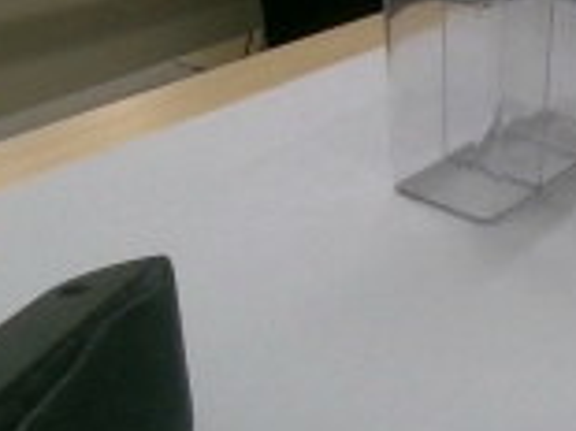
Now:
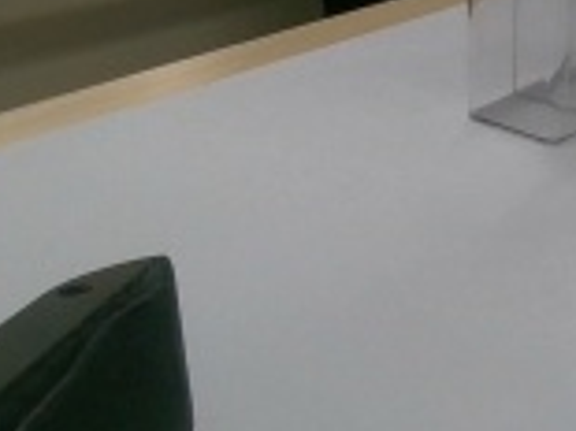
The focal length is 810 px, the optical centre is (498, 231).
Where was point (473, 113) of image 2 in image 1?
[400, 185]
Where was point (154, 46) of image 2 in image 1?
[86, 60]
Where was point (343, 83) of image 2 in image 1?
[257, 144]
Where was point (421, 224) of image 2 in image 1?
[332, 334]
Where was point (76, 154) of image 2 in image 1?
out of view
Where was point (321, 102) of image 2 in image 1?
[230, 169]
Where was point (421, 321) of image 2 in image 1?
out of view
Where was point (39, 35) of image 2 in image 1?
out of view
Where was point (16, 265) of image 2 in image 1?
out of view
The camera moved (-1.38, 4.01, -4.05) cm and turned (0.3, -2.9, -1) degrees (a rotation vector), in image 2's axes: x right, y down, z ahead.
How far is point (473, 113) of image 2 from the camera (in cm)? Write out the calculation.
Same point in image 1: (400, 185)
Lens distortion: small
With the camera's turn undone = (400, 185) rotated by (-0.3, 2.9, 1) degrees = (442, 188)
Disparity in y = 188 − 113 = 75 px
Pixels from centre = 188 − 231 = -43 px
Depth = (focal length × move down − pixels from centre × move ahead) / disparity = (810 × 4.01 − (-43) × (-4.05)) / 75 = (3248.1 − 174.15) / 75 = 3073.95 / 75 = 41.0 cm
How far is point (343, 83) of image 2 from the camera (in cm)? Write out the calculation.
Same point in image 1: (257, 144)
Lens distortion: small
With the camera's turn undone = (257, 144) rotated by (-0.3, 2.9, 1) degrees = (303, 146)
Disparity in y = 146 − 83 = 63 px
Pixels from centre = 146 − 231 = -85 px
Depth = (focal length × move down − pixels from centre × move ahead) / disparity = (810 × 4.01 − (-85) × (-4.05)) / 63 = (3248.1 − 344.25) / 63 = 2903.85 / 63 = 46.1 cm
